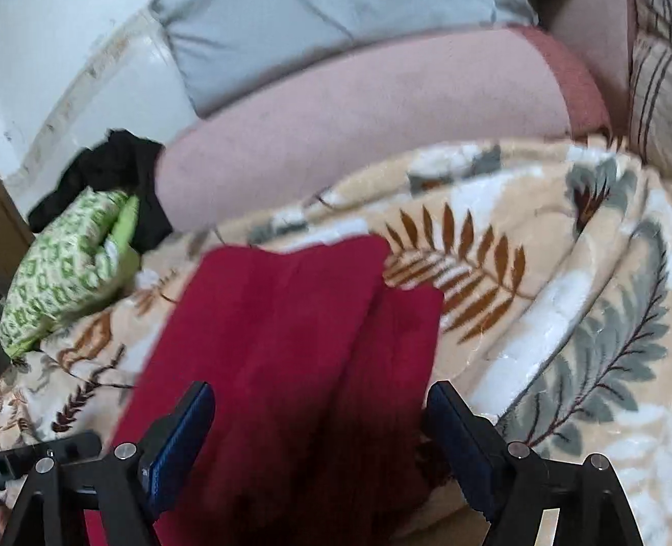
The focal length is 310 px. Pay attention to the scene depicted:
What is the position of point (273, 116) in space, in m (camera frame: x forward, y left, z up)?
(0.396, 0.083, 0.220)

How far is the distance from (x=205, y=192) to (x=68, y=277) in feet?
0.921

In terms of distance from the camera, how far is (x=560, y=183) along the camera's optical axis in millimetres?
244

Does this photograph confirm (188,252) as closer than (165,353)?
No

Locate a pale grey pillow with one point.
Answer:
(314, 6)

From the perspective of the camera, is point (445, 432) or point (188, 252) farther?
point (188, 252)

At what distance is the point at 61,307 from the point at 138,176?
288 mm

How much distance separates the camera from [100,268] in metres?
0.408

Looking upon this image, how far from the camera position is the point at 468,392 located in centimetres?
13.7

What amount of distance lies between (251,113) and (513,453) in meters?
0.483

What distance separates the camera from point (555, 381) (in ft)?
0.402

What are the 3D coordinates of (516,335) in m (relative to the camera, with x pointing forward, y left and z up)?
(0.148, -0.097, -0.031)

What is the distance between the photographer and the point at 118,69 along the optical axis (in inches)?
21.68

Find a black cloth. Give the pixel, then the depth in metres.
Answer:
(120, 170), 0.487 metres

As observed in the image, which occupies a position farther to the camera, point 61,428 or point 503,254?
point 61,428

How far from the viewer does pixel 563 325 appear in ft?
0.452

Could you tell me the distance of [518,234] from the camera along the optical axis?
0.229 m

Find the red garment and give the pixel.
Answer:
(283,328)

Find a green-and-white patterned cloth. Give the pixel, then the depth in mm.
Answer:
(64, 277), 385 mm

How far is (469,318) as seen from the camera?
0.196m

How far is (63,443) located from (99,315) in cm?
36.4

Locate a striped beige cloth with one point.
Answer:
[671,83]

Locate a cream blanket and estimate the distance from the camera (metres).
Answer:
(544, 297), 0.155 metres
